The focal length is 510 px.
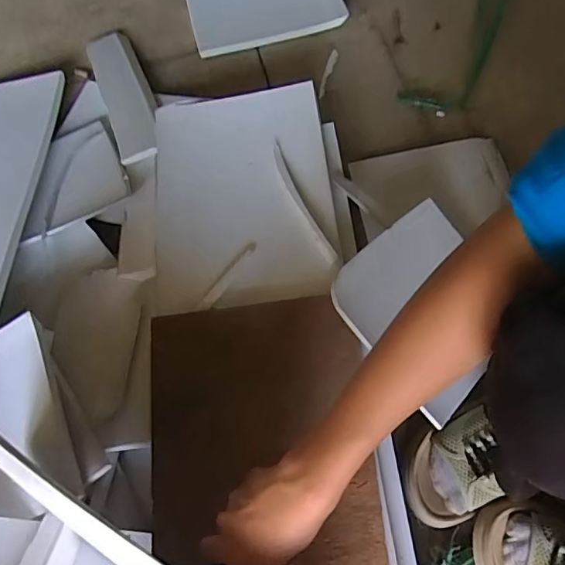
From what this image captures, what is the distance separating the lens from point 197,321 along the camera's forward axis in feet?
1.845

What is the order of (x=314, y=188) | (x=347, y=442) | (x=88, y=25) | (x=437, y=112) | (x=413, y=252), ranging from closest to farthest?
(x=347, y=442), (x=413, y=252), (x=314, y=188), (x=437, y=112), (x=88, y=25)

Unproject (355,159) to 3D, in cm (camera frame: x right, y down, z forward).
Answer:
(10.5, -17.2, 72.7)

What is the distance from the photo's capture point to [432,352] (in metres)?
0.306

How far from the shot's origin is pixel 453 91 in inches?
31.28

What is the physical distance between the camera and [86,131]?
2.562 feet

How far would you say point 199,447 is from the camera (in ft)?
1.709

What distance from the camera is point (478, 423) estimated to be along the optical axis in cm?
51.3

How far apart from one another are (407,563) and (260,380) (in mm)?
238

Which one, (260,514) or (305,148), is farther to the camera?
(305,148)

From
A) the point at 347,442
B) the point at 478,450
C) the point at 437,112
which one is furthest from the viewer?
the point at 437,112

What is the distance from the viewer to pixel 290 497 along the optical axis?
329mm

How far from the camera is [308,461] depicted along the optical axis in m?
0.327

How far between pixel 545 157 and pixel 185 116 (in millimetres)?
535

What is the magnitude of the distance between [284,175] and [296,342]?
0.216 m

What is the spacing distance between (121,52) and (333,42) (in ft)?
1.093

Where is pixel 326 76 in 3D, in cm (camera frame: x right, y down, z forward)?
(7.2, -32.2, 82.3)

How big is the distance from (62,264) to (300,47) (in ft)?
1.683

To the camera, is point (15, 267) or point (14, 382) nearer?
point (14, 382)

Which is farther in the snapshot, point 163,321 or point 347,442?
point 163,321

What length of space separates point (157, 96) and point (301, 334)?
47.8cm

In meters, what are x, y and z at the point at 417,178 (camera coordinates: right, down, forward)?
(0.193, -0.146, 0.718)

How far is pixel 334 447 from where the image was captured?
0.320 metres
